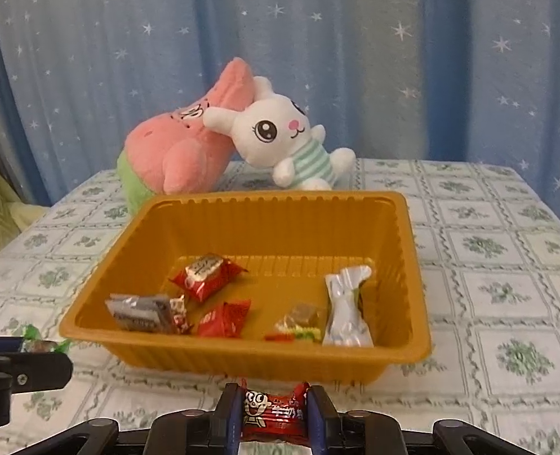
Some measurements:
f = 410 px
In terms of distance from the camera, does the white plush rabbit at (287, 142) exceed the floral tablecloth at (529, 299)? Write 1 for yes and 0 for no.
1
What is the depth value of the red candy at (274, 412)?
4.8 in
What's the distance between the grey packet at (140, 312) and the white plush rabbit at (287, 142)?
12.7 in
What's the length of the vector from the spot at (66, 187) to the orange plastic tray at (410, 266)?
49.8 in
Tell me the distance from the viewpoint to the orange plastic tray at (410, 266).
12.5 in
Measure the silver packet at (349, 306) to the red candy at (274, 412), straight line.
8.9 in
